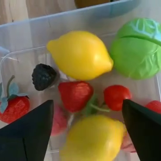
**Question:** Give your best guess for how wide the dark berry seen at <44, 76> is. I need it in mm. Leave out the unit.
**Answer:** 22

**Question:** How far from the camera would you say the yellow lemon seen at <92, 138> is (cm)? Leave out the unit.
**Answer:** 11.9

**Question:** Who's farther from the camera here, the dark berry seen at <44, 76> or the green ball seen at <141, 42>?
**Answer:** dark berry

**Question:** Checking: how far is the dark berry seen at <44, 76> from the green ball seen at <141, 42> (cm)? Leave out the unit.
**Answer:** 9.1

